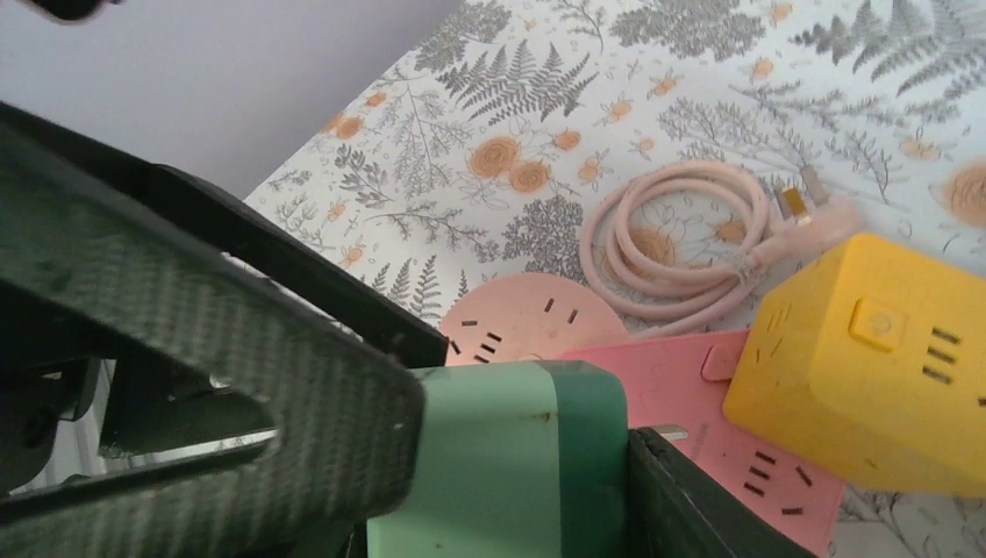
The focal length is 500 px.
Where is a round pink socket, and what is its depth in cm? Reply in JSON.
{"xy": [528, 316], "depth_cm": 24.6}
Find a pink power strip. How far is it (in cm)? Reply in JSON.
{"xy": [672, 371], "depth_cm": 20.1}
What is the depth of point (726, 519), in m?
0.060
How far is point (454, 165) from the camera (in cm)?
39.4
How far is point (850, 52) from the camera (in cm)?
31.1
